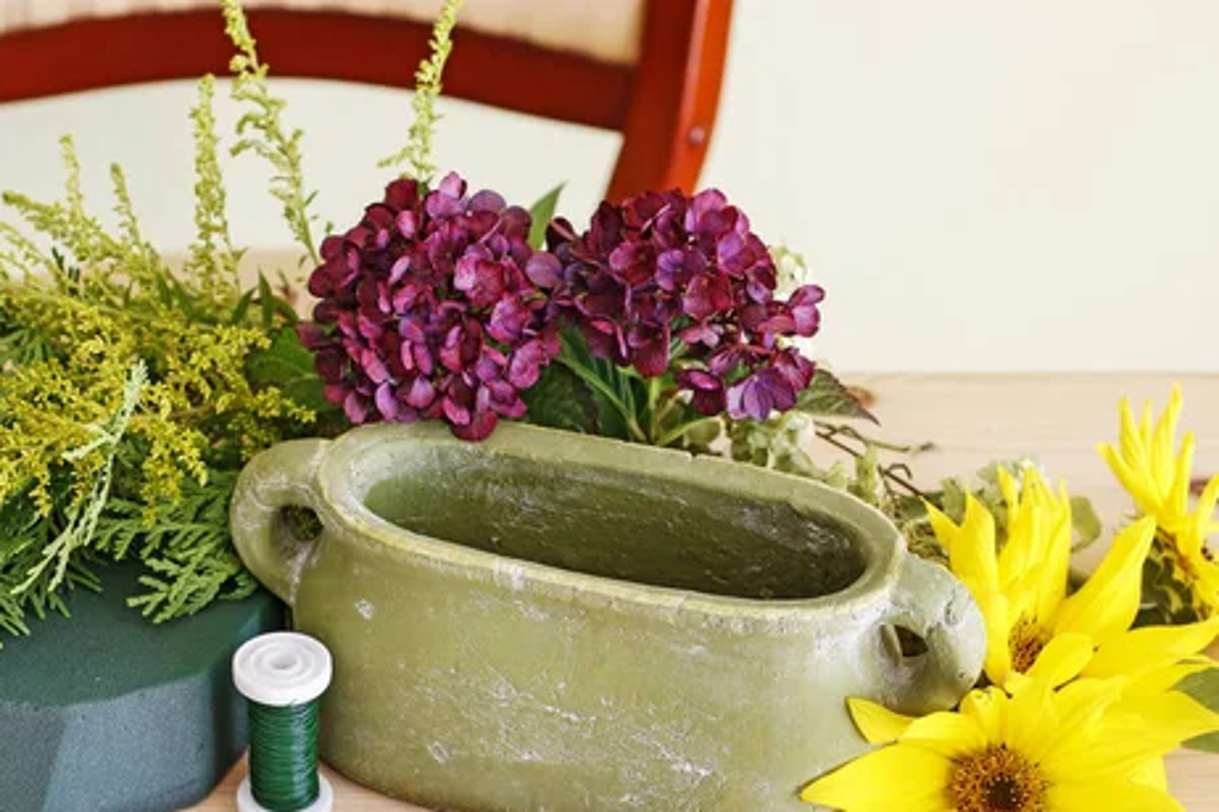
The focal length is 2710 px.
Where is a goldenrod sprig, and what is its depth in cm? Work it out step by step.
Pixel: (212, 209)
Opposite edges: (201, 80), (220, 301)
Span in pixels = sqrt((220 - 201)**2 + (301 - 80)**2) = 222 px
Physical span ~ 8.8 cm
Depth = focal length * physical span / span in pixels = 2710 * 8.8 / 222 = 107.4 cm
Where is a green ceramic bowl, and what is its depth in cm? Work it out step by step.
Pixel: (597, 631)
Opposite edges: (244, 557), (956, 699)
Span in pixels = sqrt((956 - 244)**2 + (699 - 557)**2) = 726 px
Physical span ~ 25.2 cm
Depth = focal length * physical span / span in pixels = 2710 * 25.2 / 726 = 94.1 cm
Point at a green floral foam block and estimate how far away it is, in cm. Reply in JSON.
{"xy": [80, 718], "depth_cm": 93.2}
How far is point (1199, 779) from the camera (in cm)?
100.5
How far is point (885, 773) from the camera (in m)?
0.921
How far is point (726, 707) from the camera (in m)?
0.909
